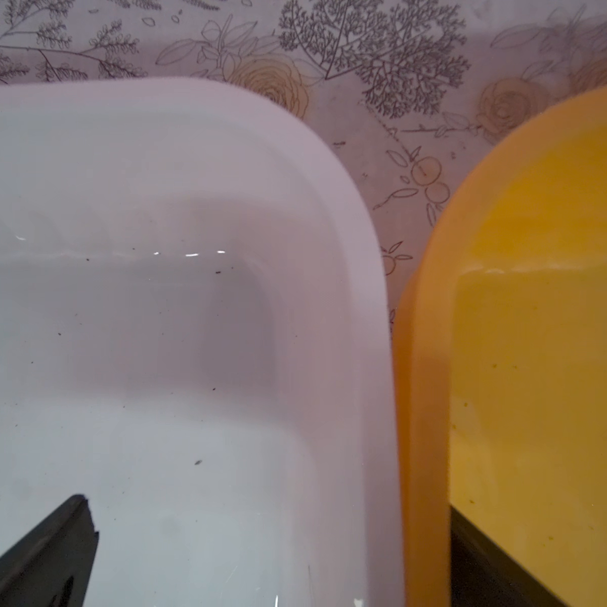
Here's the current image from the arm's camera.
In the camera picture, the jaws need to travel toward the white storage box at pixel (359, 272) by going up.
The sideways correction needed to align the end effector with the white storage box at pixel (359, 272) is 2.2 centimeters right.
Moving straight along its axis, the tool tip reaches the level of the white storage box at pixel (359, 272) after 0.7 centimeters.
